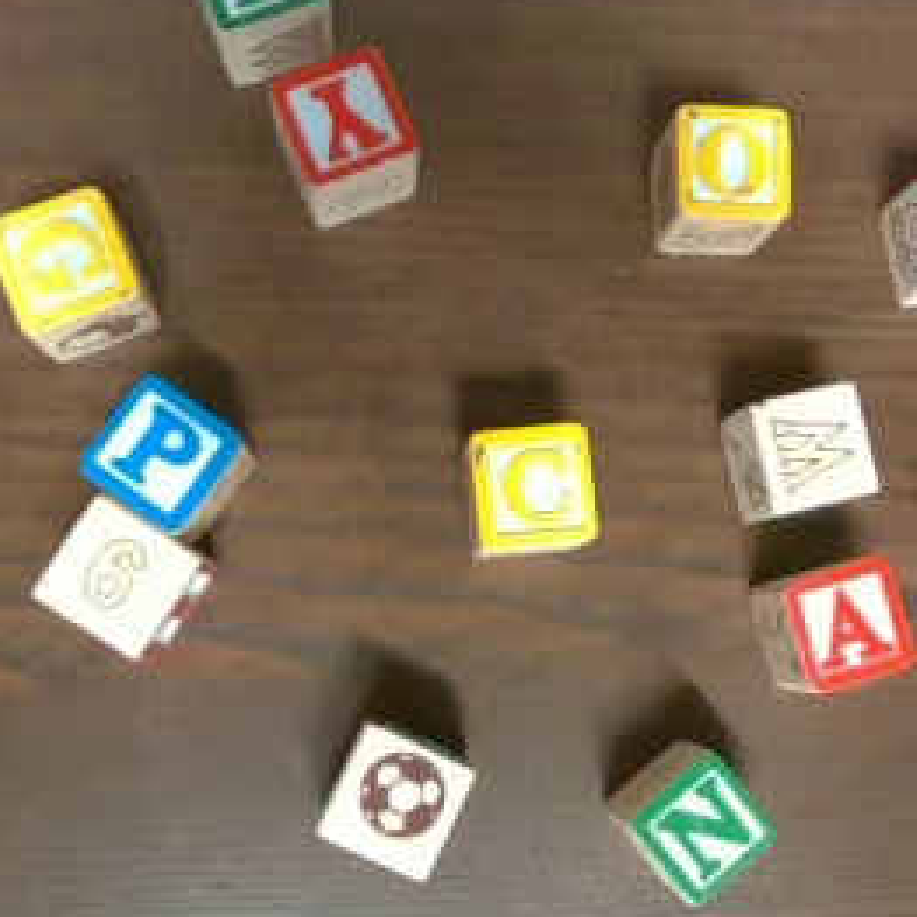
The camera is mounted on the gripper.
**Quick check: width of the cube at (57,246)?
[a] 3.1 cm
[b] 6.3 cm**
a

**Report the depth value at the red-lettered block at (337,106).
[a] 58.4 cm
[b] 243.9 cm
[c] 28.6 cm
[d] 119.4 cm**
c

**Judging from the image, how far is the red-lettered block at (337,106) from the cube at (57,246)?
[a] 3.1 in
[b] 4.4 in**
a

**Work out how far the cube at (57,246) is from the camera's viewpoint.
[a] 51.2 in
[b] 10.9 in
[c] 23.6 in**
b

